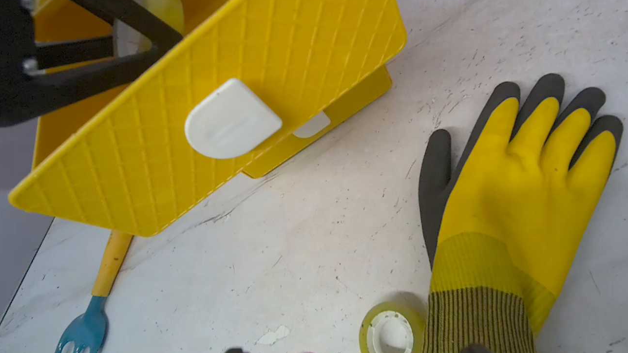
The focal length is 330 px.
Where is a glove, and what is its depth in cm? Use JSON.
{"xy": [517, 195], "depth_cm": 22.9}
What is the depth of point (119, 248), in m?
0.422
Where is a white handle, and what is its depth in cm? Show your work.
Pixel: (233, 119)
Edge pixels: (195, 150), (261, 99)
Apparent span = sqrt((261 - 195)^2 + (150 - 99)^2) = 83 px
True span ≈ 3.8 cm
Depth = focal length * true span / apparent span = 330 * 3.8 / 83 = 15.1 cm
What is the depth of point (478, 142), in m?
0.254
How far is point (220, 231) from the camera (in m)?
0.378
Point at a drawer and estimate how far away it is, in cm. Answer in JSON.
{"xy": [268, 18], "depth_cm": 12.8}
